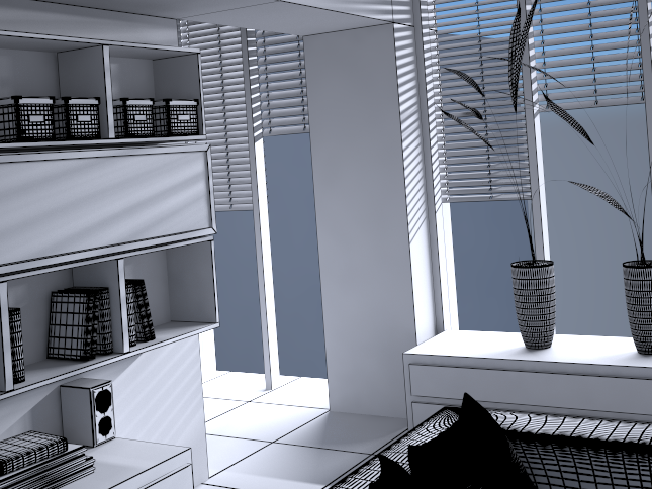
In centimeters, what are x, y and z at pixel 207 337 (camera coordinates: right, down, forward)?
(-84, 66, 651)

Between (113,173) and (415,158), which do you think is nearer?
(113,173)

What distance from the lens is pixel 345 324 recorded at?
5.28 meters

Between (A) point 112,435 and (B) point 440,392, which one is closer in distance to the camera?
(A) point 112,435

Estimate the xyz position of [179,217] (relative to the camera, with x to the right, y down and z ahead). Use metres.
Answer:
(-0.62, -0.12, 3.82)

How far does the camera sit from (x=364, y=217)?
5.11 meters

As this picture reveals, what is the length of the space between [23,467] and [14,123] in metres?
1.16

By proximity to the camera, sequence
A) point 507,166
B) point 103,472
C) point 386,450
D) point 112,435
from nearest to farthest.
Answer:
1. point 386,450
2. point 103,472
3. point 112,435
4. point 507,166

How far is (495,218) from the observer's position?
1661 cm

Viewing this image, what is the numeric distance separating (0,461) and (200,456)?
1.49m

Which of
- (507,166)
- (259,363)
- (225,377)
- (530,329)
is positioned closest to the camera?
(530,329)

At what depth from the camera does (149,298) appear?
4.08 m

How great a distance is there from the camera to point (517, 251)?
1720 cm

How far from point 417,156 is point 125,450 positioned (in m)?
2.39

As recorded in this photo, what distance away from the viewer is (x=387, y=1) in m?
4.80

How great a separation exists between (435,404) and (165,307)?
148 centimetres

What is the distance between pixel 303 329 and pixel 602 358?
863 cm

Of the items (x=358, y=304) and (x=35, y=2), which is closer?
(x=35, y=2)

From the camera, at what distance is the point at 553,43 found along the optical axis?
478 cm

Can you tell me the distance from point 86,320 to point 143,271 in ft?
1.98

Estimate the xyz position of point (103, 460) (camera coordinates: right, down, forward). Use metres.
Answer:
(-0.82, 0.79, 3.45)

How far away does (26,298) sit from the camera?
351 cm

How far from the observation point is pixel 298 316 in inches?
499
